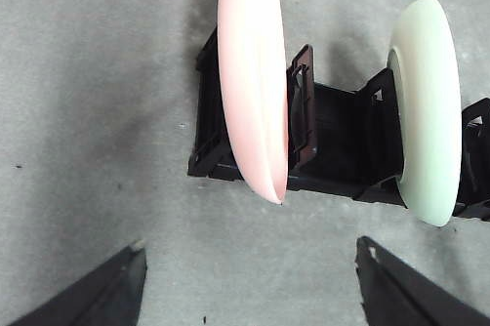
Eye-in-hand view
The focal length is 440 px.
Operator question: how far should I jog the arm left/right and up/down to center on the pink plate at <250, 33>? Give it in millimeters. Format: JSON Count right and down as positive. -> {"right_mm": -2, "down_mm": -42}
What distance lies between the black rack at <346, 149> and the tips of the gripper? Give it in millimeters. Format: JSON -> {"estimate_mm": 337}
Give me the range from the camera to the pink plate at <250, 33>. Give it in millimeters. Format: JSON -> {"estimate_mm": 256}
